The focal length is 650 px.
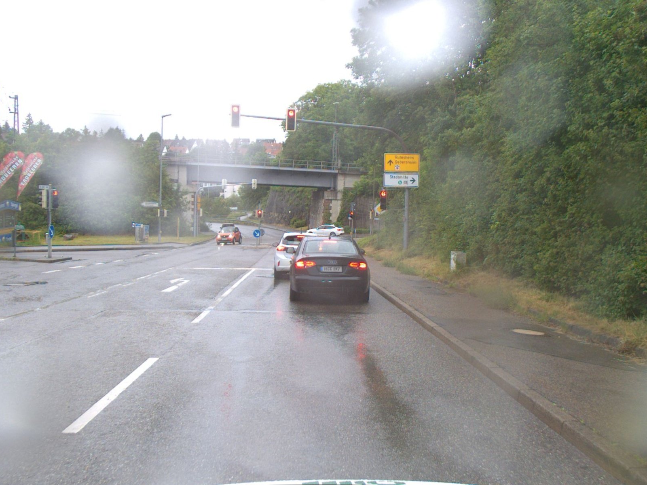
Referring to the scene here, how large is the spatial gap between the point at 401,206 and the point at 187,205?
45560mm

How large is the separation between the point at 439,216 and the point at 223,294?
13.8 meters

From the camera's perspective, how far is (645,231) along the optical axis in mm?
10268

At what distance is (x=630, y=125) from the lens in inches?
435

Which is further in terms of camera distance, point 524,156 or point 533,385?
point 524,156

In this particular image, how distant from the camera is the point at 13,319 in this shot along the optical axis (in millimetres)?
10526

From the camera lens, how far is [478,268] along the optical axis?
752 inches

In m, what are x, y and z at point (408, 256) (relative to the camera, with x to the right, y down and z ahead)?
(3.73, 0.58, 28.83)

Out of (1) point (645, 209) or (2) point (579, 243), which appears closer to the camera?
(1) point (645, 209)

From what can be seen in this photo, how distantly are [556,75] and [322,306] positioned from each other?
6565mm

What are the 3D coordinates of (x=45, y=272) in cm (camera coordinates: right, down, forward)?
(-905, 93, 2118)

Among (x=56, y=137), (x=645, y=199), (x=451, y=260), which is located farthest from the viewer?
(x=56, y=137)

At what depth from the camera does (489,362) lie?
23.2 ft

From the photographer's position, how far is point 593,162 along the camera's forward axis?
453 inches

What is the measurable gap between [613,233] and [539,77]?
163 inches

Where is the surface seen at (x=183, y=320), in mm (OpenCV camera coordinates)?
(-2237, 1190, 10461)

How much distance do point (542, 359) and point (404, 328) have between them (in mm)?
2953

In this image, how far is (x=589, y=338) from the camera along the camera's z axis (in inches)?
379

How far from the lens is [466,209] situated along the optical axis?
69.5 feet

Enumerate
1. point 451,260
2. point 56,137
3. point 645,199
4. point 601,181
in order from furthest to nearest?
1. point 56,137
2. point 451,260
3. point 601,181
4. point 645,199

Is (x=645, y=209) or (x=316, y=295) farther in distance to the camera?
(x=316, y=295)

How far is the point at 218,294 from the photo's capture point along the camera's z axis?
14.6m

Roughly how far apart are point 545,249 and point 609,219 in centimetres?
181
